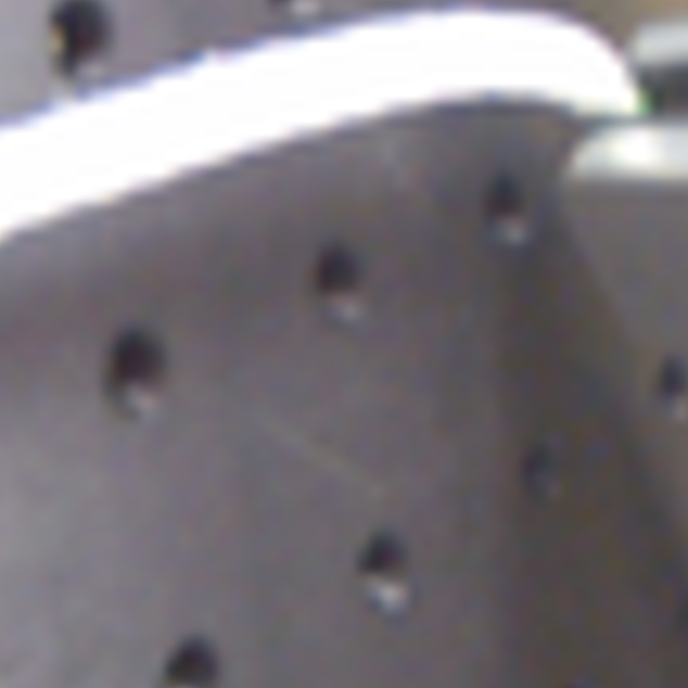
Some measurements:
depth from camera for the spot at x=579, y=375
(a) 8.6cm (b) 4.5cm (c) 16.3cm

(c)

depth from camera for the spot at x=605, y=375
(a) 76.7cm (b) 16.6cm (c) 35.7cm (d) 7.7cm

(b)

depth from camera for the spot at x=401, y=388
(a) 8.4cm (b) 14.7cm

(b)

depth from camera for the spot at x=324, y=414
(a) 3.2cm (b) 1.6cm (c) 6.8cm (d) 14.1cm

(d)

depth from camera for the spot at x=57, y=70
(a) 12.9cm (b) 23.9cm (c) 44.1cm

(a)

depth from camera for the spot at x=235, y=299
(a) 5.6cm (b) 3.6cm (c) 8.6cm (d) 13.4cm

(d)

